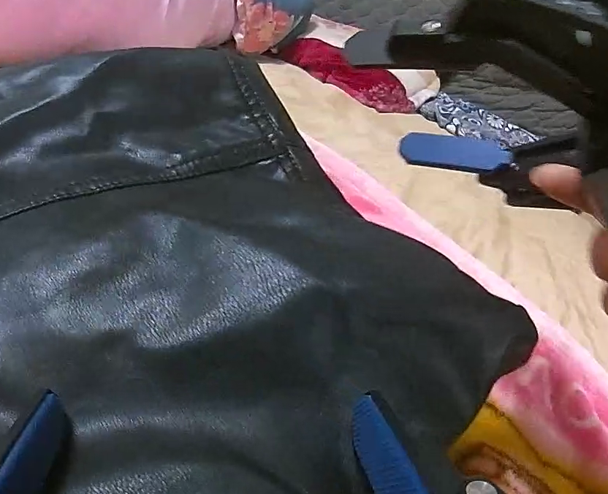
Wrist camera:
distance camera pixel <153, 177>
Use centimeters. 17.8
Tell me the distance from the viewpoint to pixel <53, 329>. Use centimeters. 11.7
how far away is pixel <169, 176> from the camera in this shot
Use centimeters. 18.2
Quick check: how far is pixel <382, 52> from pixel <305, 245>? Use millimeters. 80
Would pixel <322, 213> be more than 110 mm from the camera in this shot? yes
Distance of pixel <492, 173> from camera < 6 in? no
